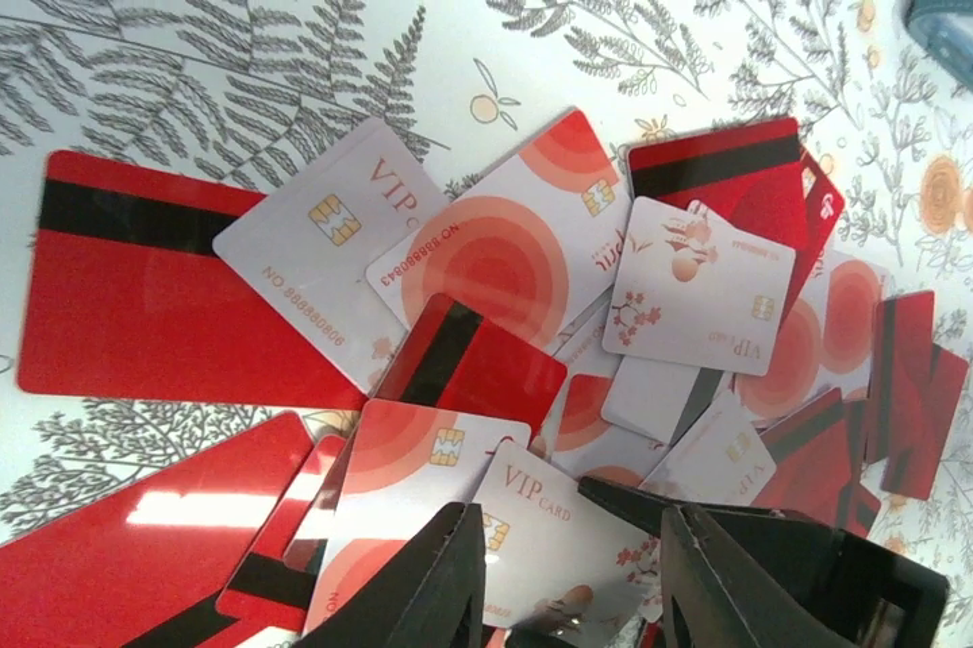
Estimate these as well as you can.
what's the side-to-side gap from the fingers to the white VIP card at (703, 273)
Something like 1.9 in to the right.
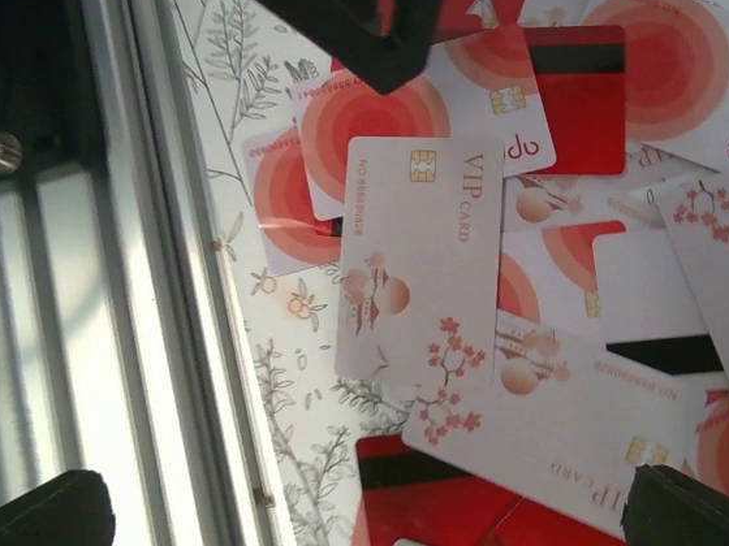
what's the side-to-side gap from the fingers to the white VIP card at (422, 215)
Something like 0.6 in to the right.
